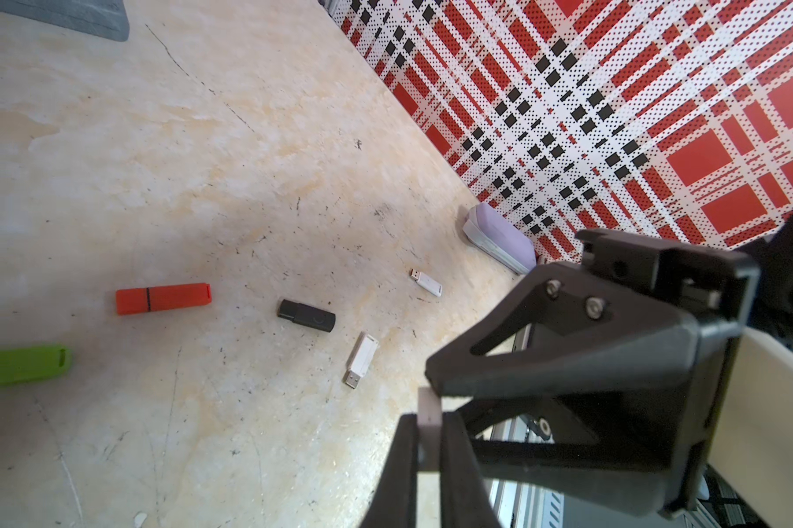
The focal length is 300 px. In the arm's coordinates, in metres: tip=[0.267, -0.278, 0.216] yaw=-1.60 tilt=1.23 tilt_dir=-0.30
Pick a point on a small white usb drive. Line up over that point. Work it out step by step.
Small white usb drive: pixel (428, 400)
Where the gripper would land: (260, 477)
Error right in the image ≈ -0.002 m
Error up in the image ≈ 0.007 m
Image right, in the arm's axes = (cos(yaw), sin(yaw)) = (cos(-1.60), sin(-1.60)) = (-0.029, -1.000)
Image up, in the arm's axes = (-sin(yaw), cos(yaw)) = (1.000, -0.029)
Move = error right × image right + error up × image up = -0.002 × (-0.029, -1.000) + 0.007 × (1.000, -0.029) = (0.007, 0.002) m
Target = tip + move = (0.267, -0.278) + (0.007, 0.002) = (0.274, -0.276) m
Distance to move = √(0.007² + 0.002²) = 0.007 m
Lined up to begin with (within 0.02 m)? 0.007 < 0.02, so yes
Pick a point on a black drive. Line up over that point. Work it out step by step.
Black drive: pixel (306, 314)
Where the gripper would land: (260, 477)
Error right in the image ≈ -0.001 m
Error up in the image ≈ 0.123 m
Image right, in the arm's axes = (cos(yaw), sin(yaw)) = (cos(-1.60), sin(-1.60)) = (-0.029, -1.000)
Image up, in the arm's axes = (-sin(yaw), cos(yaw)) = (1.000, -0.029)
Move = error right × image right + error up × image up = -0.001 × (-0.029, -1.000) + 0.123 × (1.000, -0.029) = (0.123, -0.003) m
Target = tip + move = (0.267, -0.278) + (0.123, -0.003) = (0.390, -0.281) m
Distance to move = √(0.123² + (-0.003)²) = 0.123 m
Lined up to begin with (within 0.02 m)? 0.123 ≥ 0.02, so no
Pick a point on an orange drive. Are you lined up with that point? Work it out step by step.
Orange drive: pixel (162, 298)
Where the gripper would land: (260, 477)
Error right in the image ≈ -0.107 m
Error up in the image ≈ 0.101 m
Image right, in the arm's axes = (cos(yaw), sin(yaw)) = (cos(-1.60), sin(-1.60)) = (-0.029, -1.000)
Image up, in the arm's axes = (-sin(yaw), cos(yaw)) = (1.000, -0.029)
Move = error right × image right + error up × image up = -0.107 × (-0.029, -1.000) + 0.101 × (1.000, -0.029) = (0.104, 0.104) m
Target = tip + move = (0.267, -0.278) + (0.104, 0.104) = (0.371, -0.174) m
Distance to move = √(0.104² + 0.104²) = 0.147 m
Lined up (within 0.02 m)? 0.147 ≥ 0.02, so no
